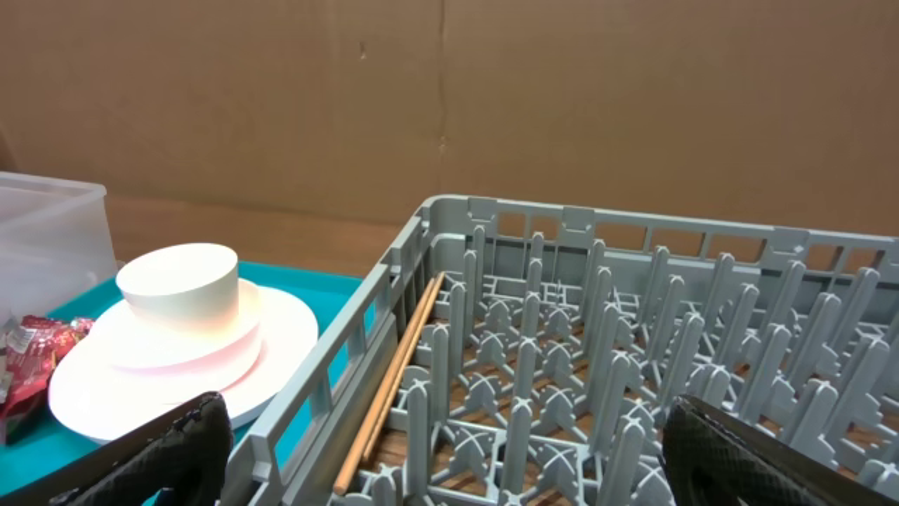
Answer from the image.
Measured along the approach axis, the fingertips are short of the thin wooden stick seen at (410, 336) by 22.6 centimeters.
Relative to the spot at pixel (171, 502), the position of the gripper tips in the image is higher.
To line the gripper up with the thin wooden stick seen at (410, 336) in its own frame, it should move 2.9 centimeters left and 13.8 centimeters down.
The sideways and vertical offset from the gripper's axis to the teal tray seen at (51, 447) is 25.9 centimeters left and 16.9 centimeters down.
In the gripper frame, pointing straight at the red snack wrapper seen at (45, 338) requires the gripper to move down.
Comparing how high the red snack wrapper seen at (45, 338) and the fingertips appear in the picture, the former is higher.
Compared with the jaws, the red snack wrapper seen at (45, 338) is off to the left.
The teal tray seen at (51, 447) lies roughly 34.0 centimeters from the fingertips.
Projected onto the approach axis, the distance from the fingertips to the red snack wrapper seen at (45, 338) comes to 22.7 centimeters.
